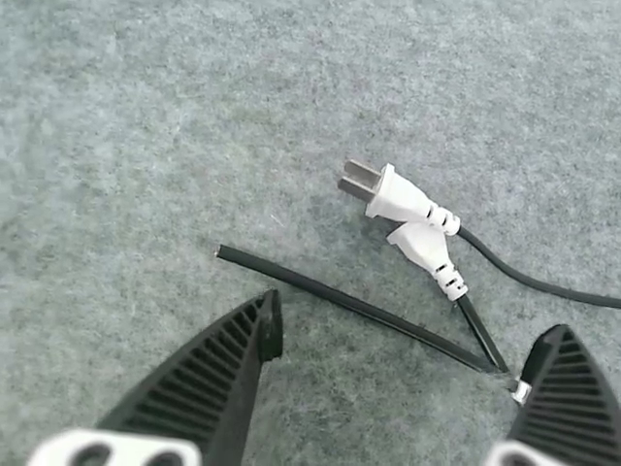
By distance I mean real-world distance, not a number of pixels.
The segment joining the spot at <160, 14> and the spot at <47, 208> has a length of 10.0 cm.
The depth at the spot at <435, 366> is 16.7 cm.
Taking depth into account, the spot at <382, 169> and the spot at <111, 359> are 12.0 cm apart.
The spot at <146, 409> and the spot at <435, 366> are 11.5 cm apart.
